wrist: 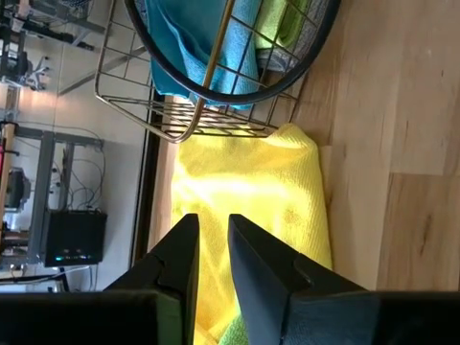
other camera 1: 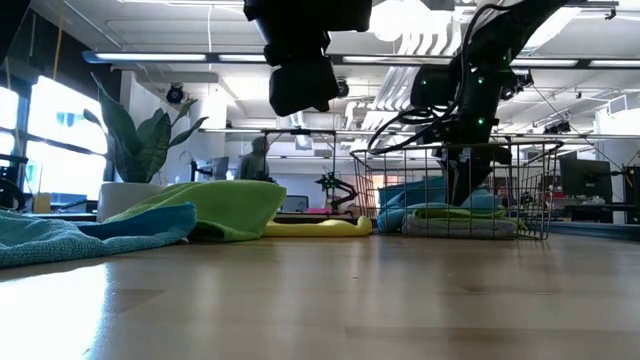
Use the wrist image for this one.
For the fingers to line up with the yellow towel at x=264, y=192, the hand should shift 6 centimetres to the right.
